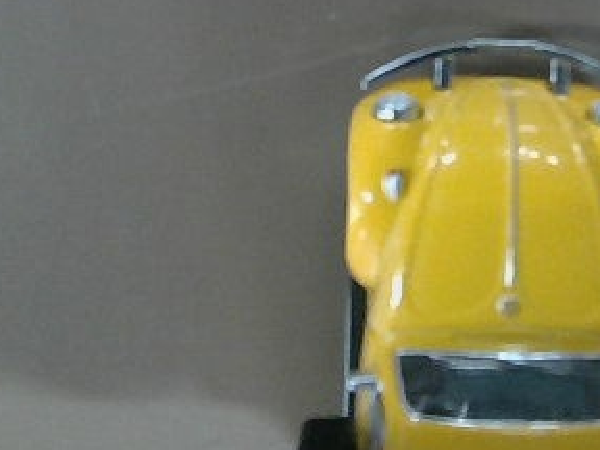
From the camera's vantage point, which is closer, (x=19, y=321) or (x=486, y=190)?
(x=486, y=190)

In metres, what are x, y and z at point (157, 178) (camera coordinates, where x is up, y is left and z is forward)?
(0.008, 0.024, 0.169)

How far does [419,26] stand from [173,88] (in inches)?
1.68

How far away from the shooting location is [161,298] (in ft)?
0.57

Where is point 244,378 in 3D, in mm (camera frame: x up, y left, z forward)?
(-27, 9, 177)

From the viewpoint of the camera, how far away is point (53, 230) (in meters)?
0.17

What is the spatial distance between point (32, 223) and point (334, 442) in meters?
0.06

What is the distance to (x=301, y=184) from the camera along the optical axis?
16.7 centimetres

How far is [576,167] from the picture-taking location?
0.455ft

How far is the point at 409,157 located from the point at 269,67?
1.28 inches

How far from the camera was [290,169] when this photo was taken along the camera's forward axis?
6.57 inches

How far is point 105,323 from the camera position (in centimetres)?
17.6

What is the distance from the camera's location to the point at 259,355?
176 millimetres

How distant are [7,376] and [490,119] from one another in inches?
3.79

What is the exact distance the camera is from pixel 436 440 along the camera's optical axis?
129 millimetres

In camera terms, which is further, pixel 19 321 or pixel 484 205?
pixel 19 321

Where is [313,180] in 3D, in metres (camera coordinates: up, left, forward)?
(0.008, -0.002, 0.167)

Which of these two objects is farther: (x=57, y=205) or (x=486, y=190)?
(x=57, y=205)

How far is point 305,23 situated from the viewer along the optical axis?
0.526 feet

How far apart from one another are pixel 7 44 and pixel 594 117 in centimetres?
9.6

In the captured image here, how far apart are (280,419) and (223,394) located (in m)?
0.01
